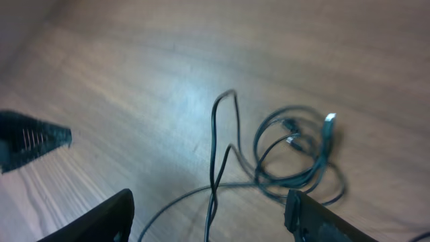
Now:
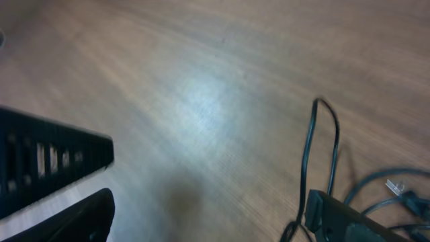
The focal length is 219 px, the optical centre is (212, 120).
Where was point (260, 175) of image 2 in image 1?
[205, 132]
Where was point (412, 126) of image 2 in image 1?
[293, 81]
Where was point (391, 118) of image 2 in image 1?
[281, 79]
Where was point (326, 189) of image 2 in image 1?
[245, 131]
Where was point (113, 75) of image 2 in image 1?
[97, 87]
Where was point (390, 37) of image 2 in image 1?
[280, 26]
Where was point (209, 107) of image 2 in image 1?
[169, 96]
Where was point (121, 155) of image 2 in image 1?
[113, 141]
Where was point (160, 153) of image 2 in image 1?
[140, 134]
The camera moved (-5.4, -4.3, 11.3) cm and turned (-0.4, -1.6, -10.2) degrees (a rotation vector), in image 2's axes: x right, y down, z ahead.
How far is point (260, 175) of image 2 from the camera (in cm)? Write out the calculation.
Same point in image 1: (205, 132)
Lens distortion: small
Corrected for the turn = (205, 132) rotated by (0.4, 1.6, 10.2) degrees = (209, 130)
Shift in x = 209 − 260 = -51 px
Pixels from centre = 209 − 212 = -3 px
Depth = (focal length × move right − pixels from centre × move ahead) / shift = (219 × (-5.4) − (-3) × 11.3) / (-51) = (-1182.6 − (-33.9)) / (-51) = -1148.7 / (-51) = 22.5 cm
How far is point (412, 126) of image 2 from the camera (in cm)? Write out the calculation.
Same point in image 1: (293, 81)
Lens distortion: small
Corrected for the turn = (293, 81) rotated by (0.4, 1.6, 10.2) degrees = (306, 95)
Shift in x = 306 − 412 = -106 px
Pixels from centre = 306 − 212 = 94 px
Depth = (focal length × move right − pixels from centre × move ahead) / shift = (219 × (-5.4) − 94 × 11.3) / (-106) = (-1182.6 − 1062.2) / (-106) = -2244.8 / (-106) = 21.2 cm
